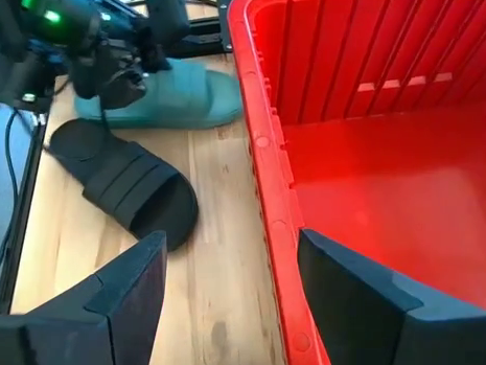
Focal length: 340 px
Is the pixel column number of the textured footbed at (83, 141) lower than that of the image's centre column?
Yes
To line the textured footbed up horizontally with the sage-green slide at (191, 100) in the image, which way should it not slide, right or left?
Left
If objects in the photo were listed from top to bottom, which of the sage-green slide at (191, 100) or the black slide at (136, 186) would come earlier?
The sage-green slide
